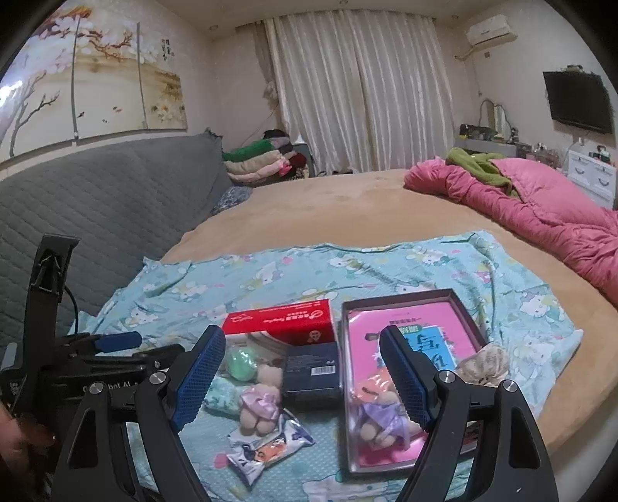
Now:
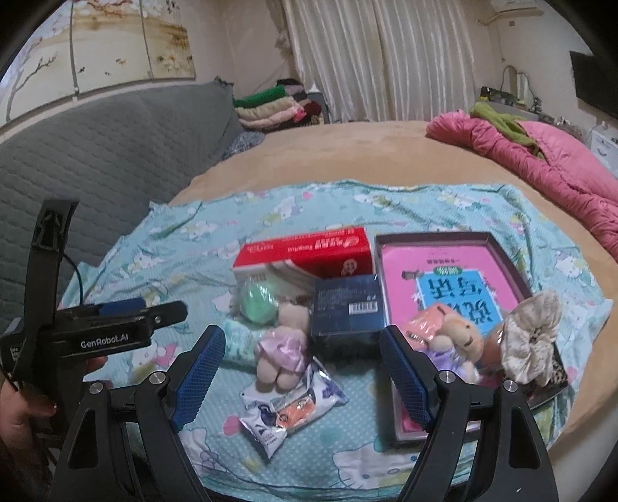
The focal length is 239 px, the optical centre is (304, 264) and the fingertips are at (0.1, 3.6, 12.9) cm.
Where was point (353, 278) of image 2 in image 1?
[317, 345]
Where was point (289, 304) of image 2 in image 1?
[266, 366]
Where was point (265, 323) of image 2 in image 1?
[247, 381]
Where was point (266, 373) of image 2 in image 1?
[247, 420]
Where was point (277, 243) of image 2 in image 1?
[255, 314]
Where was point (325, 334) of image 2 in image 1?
[295, 391]
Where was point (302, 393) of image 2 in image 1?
[275, 436]
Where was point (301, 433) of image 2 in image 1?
[276, 467]
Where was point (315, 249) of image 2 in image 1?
[286, 321]
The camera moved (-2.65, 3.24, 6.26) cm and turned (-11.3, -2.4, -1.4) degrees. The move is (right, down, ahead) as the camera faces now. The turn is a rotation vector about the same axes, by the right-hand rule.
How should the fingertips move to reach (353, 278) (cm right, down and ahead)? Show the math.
Same point in image 1: (317, 345)
Lens distortion: small
Corrected for the turn = (317, 345) rotated by (11.3, 2.4, 1.4) degrees = (325, 296)
Shift in x = 325 - 353 = -28 px
Pixels from centre = 325 - 304 = 21 px
Depth = (focal length * move right - pixels from centre * move ahead) / shift = (239 * (-2.65) - 21 * 6.26) / (-28) = (-633.35 - 131.46) / (-28) = -764.81 / (-28) = 27.3 cm
Right of the camera = (x - centre x) * depth / focal length = (353 - 304) * 27.3 / 239 = 5.6 cm
Down from the camera = (y - centre y) * depth / focal length = (278 - 264) * 27.3 / 239 = 1.6 cm
From the fingertips = (right, down, depth) - fingertips = (5.6, 1.6, 27.3) - (0.1, 3.6, 12.9) = (5.5, -2.0, 14.4) cm
Between the fingers? no
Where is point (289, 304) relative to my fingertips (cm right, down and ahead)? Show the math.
Same point in image 1: (266, 366)
Lens distortion: too large to triangulate
Depth by eye: about 28.8 cm
Right of the camera = (x - centre x) * depth / focal length = (289 - 304) * 28.8 / 239 = -1.8 cm
Down from the camera = (y - centre y) * depth / focal length = (304 - 264) * 28.8 / 239 = 4.8 cm
From the fingertips = (right, down, depth) - fingertips = (-1.8, 4.8, 28.8) - (0.1, 3.6, 12.9) = (-1.9, 1.2, 15.9) cm
Between the fingers? no
